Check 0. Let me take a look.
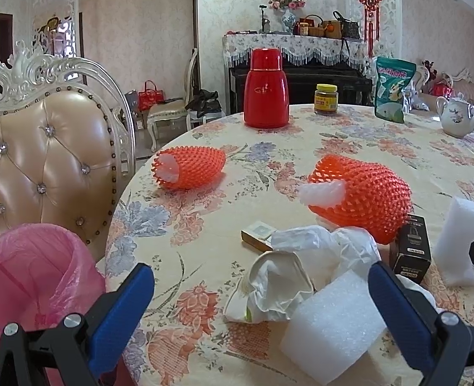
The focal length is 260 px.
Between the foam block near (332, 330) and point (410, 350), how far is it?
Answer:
I'd say 7.8 cm.
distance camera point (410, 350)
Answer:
Point (410, 350) sits about 5.9 cm away.
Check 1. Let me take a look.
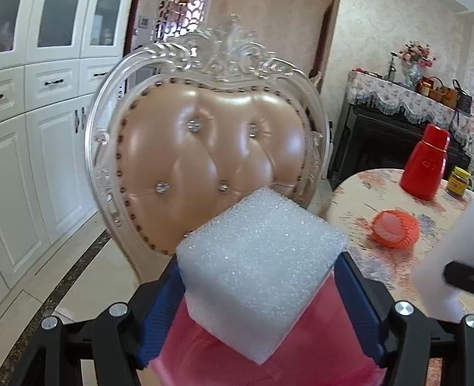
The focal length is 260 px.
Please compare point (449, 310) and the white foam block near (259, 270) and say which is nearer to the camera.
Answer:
The white foam block near (259, 270) is closest.
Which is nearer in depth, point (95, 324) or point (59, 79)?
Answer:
Point (95, 324) is closer to the camera.
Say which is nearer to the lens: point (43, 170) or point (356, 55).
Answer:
The nearer one is point (43, 170).
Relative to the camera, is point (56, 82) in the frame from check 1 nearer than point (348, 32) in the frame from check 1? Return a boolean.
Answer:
True
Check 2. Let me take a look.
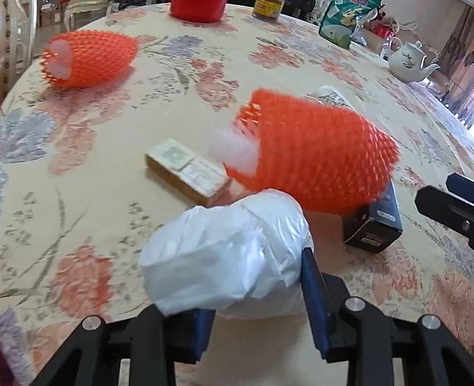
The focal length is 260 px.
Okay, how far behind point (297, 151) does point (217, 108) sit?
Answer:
15.5 cm farther.
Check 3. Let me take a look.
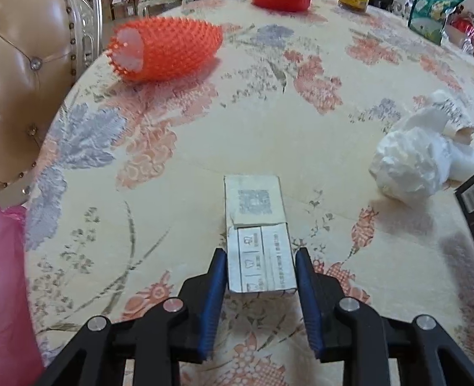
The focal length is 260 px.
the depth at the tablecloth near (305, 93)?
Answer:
25.3 cm from the camera.
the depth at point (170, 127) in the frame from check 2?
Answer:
It's about 25.0 cm away.
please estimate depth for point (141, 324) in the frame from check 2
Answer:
I'd estimate 7.0 cm.
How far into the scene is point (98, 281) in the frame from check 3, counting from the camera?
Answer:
I'd estimate 13.3 cm.
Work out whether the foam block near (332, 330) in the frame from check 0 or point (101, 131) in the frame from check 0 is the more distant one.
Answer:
Point (101, 131) in the frame from check 0.
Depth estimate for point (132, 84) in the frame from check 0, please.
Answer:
Estimated at 359.6 cm.
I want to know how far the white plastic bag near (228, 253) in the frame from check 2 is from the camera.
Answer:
Looks like 7.7 cm.
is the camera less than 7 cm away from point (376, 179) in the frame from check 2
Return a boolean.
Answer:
False
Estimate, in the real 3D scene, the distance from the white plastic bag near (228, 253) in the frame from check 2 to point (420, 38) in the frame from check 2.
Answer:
roughly 563.4 cm
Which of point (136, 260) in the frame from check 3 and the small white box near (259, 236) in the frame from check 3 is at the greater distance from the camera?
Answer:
It would be point (136, 260) in the frame from check 3.
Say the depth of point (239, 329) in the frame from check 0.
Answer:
It's roughly 20.8 cm from the lens.
